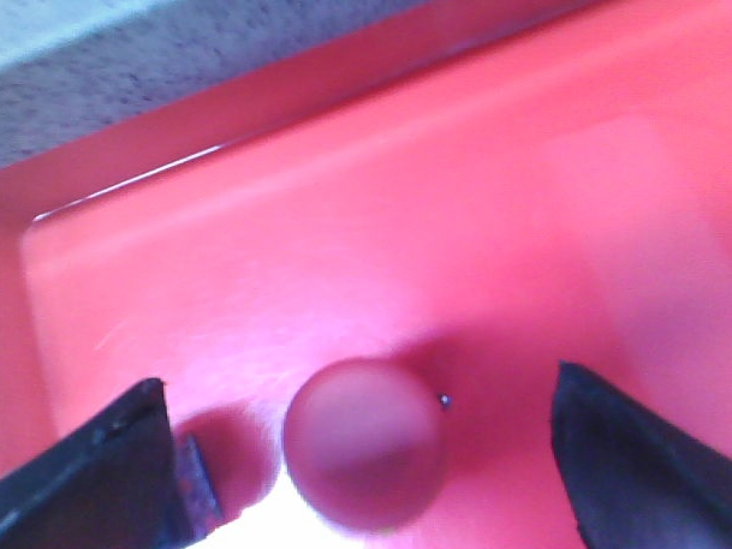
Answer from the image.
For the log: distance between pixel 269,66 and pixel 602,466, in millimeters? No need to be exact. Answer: 149
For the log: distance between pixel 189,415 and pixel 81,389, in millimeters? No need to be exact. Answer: 43
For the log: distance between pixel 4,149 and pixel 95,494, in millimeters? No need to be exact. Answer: 124
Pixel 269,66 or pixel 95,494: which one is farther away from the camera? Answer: pixel 269,66
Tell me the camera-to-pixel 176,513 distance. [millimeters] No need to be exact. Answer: 177
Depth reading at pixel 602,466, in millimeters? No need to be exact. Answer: 98
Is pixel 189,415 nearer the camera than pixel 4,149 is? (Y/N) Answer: N
